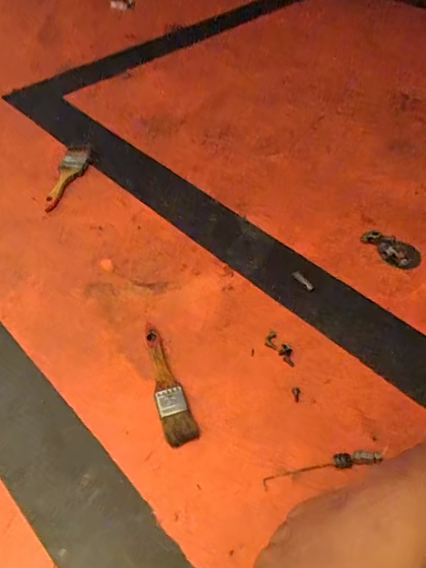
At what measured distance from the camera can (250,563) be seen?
0.427 metres

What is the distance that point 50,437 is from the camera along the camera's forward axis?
0.513 m

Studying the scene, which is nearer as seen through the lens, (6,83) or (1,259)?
(1,259)

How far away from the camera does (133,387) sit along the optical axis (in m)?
0.554

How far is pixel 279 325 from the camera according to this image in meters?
0.601

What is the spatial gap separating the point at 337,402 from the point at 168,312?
26.0 cm

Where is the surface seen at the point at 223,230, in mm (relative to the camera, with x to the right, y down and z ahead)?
(18, -91, 740)

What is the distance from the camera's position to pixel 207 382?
558 mm

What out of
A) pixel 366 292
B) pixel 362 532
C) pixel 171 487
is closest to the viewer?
pixel 362 532

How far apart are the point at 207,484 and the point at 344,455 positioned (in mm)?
155

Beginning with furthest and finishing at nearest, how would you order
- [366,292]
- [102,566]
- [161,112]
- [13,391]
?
[161,112] → [366,292] → [13,391] → [102,566]

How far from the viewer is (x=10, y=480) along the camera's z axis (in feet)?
1.590

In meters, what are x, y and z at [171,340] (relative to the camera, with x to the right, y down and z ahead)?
(-0.058, 0.078, 0.603)

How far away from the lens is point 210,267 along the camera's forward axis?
2.257 feet

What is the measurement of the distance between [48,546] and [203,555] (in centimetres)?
15.6

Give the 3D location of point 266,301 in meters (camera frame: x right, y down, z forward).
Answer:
(0.079, 0.026, 0.640)

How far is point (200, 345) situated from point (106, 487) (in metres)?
0.210

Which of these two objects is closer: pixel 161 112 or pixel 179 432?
pixel 179 432

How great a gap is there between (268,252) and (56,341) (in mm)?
348

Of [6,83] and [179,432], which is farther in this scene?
[6,83]

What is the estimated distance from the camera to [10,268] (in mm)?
691

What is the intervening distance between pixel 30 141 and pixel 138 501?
765 millimetres

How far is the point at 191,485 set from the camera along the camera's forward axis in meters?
0.473
